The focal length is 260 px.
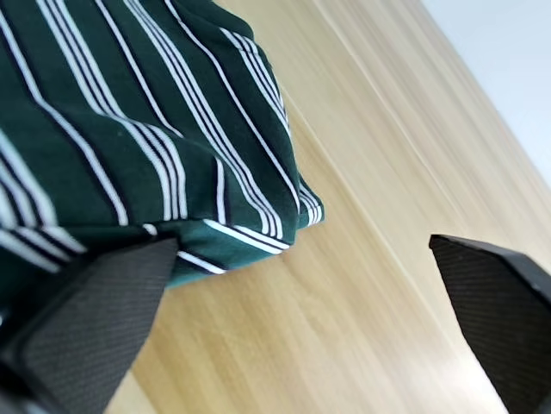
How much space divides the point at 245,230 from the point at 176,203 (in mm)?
33

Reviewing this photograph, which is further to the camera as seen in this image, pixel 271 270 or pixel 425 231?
pixel 425 231

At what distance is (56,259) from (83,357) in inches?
1.23

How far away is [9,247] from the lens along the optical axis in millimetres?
78

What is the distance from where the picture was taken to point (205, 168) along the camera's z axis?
121 mm

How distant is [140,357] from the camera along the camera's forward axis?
0.085 metres

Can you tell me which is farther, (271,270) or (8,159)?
(271,270)

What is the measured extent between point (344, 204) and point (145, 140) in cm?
14.1

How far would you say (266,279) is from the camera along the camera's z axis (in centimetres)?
13.1

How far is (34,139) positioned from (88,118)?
20 millimetres

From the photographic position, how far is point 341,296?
159 millimetres

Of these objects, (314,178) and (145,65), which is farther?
(314,178)

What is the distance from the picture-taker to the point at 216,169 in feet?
0.408

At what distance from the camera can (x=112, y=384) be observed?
81 mm

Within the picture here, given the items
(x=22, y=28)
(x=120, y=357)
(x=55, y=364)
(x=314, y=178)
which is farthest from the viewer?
(x=314, y=178)

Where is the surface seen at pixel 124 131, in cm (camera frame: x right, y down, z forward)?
(-6.3, -3.6, 10.6)

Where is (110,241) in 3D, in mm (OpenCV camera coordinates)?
(-51, 6, 78)

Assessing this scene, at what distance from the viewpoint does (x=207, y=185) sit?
11.9 centimetres

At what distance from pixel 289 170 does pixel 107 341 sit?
4.96 inches

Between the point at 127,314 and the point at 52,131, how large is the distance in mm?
72

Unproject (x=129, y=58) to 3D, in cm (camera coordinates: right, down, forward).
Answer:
(-7.7, -8.3, 13.3)

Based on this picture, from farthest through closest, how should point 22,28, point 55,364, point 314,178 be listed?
point 314,178, point 22,28, point 55,364

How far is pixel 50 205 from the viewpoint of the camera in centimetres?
8.4
